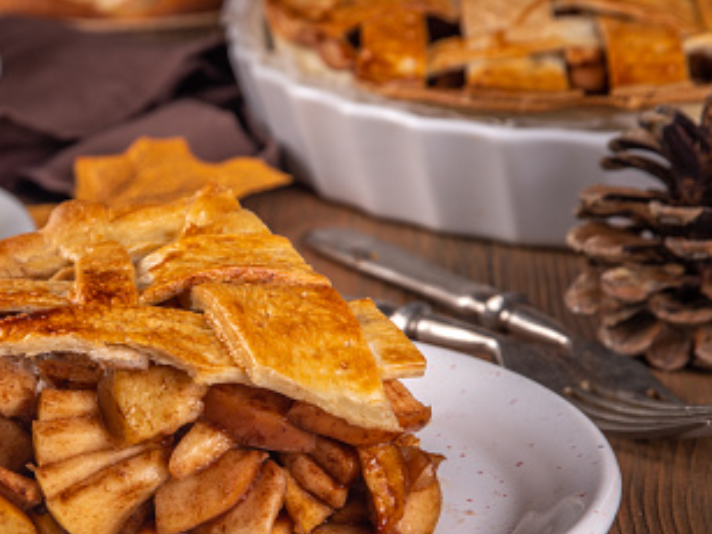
What is the depth value of the silver knife seen at (490, 312)? In cm, please. Answer: 62.6 centimetres
